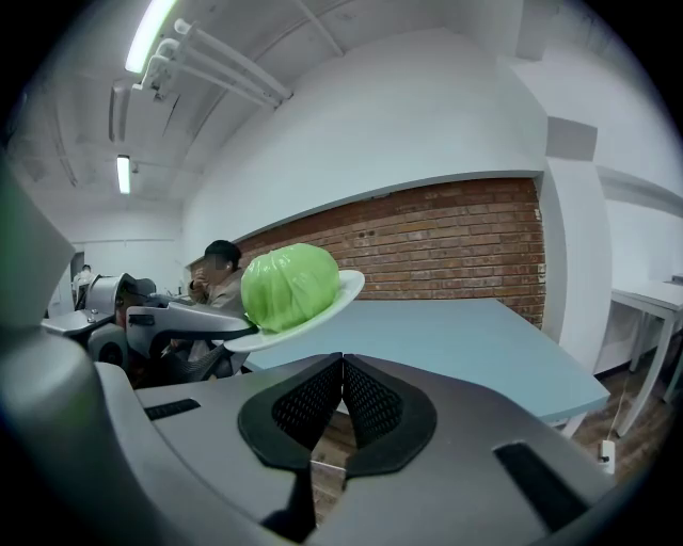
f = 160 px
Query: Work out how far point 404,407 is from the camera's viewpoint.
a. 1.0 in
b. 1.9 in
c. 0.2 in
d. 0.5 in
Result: b. 1.9 in
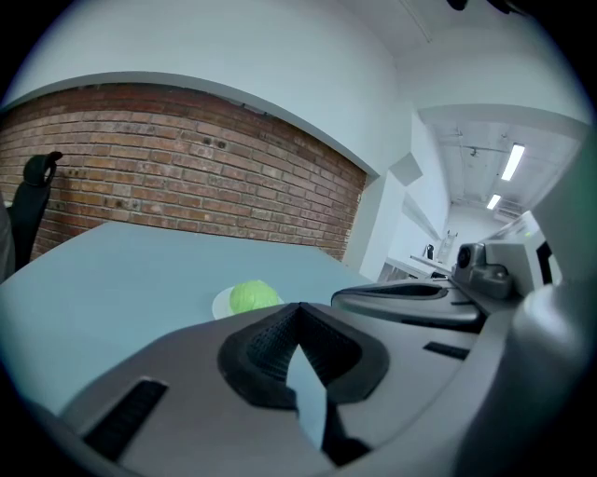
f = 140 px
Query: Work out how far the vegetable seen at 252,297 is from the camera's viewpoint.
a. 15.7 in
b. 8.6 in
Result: b. 8.6 in
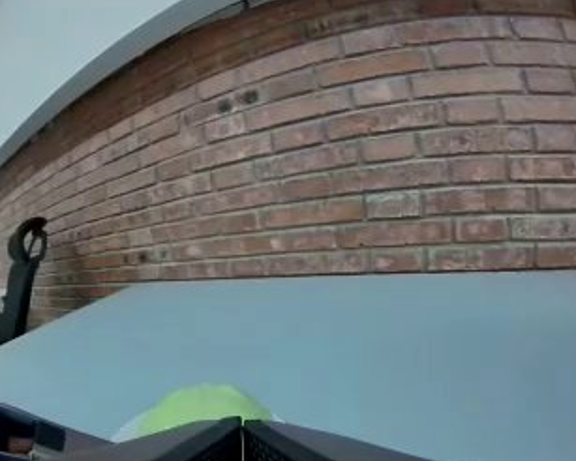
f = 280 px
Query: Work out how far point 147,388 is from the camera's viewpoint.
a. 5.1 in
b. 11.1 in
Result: b. 11.1 in
